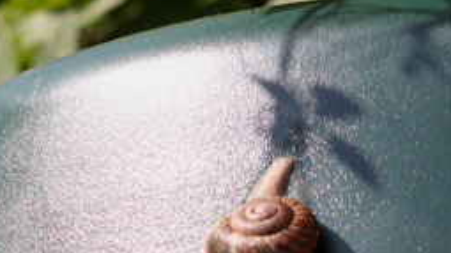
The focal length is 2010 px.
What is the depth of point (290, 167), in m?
0.477
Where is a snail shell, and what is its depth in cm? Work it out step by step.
Pixel: (264, 237)
Endpoints: (206, 252), (317, 223)
Span in the image = √((317 − 206)² + (252 − 223)²) = 115 px
True span ≈ 2.6 cm
Depth = focal length × true span ÷ span in the image = 2010 × 2.6 ÷ 115 = 45.4 cm
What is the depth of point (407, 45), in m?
0.485
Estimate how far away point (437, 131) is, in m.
0.471
